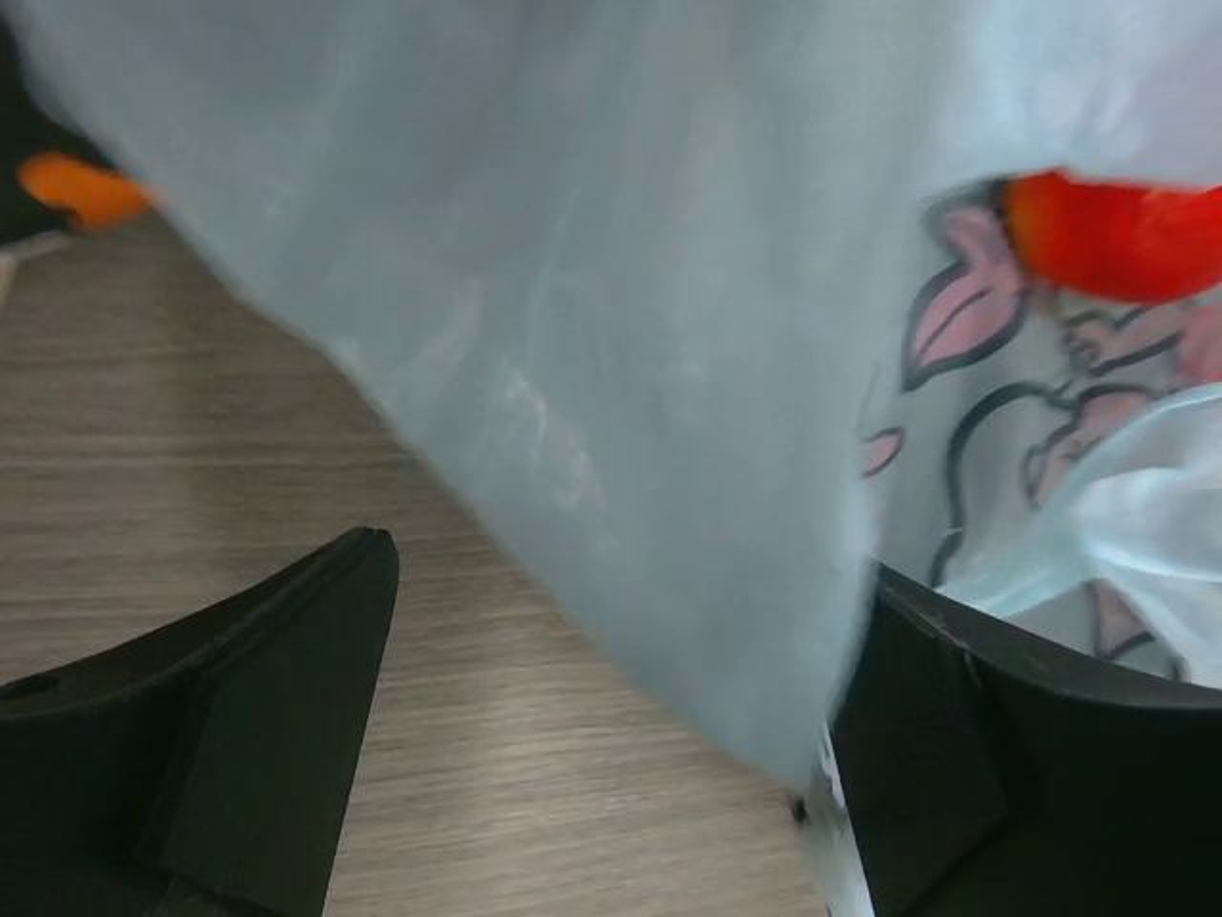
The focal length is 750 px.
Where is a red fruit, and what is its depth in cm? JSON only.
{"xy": [1117, 234], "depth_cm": 22.0}
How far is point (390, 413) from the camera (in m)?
0.218
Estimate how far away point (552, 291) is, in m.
0.225
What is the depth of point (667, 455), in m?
0.232
